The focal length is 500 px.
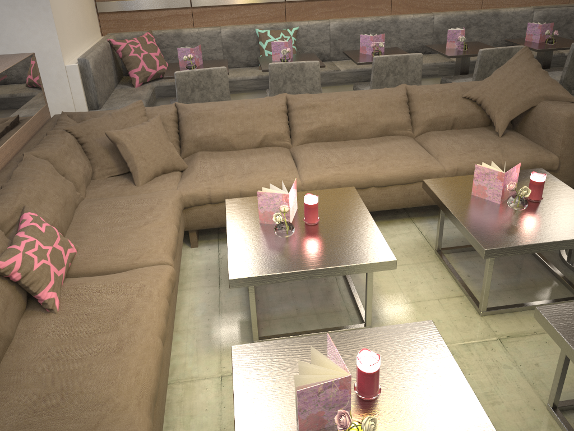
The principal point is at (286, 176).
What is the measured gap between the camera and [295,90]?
146 inches

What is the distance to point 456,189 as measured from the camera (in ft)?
8.02

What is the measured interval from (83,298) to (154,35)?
3366 millimetres

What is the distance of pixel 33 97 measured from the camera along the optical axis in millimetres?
2964

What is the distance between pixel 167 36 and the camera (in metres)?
4.66

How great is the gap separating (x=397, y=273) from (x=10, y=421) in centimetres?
177

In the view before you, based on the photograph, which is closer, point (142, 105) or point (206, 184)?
point (206, 184)

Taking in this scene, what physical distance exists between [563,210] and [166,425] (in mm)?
1883

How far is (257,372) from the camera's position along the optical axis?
145 centimetres

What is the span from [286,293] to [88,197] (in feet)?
3.77

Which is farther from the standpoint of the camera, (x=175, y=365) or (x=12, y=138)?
(x=12, y=138)

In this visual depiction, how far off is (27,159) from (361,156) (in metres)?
1.76

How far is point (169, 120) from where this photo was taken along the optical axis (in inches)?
119

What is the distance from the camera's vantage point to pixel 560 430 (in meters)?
1.69

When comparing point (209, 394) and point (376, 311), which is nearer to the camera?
point (209, 394)

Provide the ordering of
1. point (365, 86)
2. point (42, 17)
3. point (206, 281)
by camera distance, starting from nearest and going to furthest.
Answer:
1. point (206, 281)
2. point (42, 17)
3. point (365, 86)

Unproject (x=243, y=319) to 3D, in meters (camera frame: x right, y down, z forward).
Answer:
(-0.20, 0.65, 2.27)

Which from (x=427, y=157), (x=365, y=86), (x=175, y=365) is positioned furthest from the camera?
(x=365, y=86)

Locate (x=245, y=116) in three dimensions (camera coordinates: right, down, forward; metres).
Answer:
(-0.26, -0.37, 3.04)

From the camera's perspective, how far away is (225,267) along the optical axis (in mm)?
2639

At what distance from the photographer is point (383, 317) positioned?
2.24 metres

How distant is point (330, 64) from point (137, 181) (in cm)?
273

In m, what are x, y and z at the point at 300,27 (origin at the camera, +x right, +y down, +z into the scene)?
(0.13, -1.43, 4.78)
